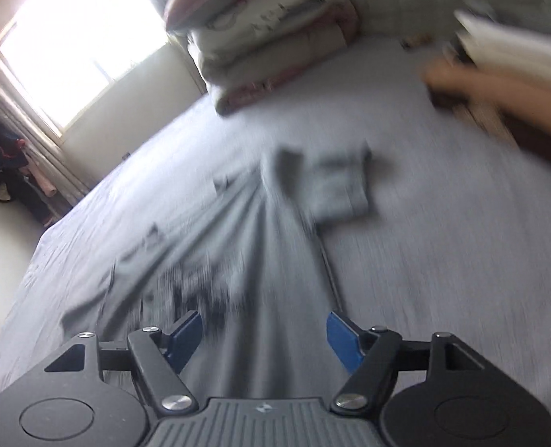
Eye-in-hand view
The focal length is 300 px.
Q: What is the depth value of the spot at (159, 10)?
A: Around 1.669 meters.
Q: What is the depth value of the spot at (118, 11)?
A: Around 1.717 meters.
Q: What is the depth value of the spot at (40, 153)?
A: Around 1.829 meters.
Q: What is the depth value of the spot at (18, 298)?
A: Around 0.991 meters.
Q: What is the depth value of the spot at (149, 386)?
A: Around 0.057 meters.
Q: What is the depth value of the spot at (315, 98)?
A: Around 0.585 meters.
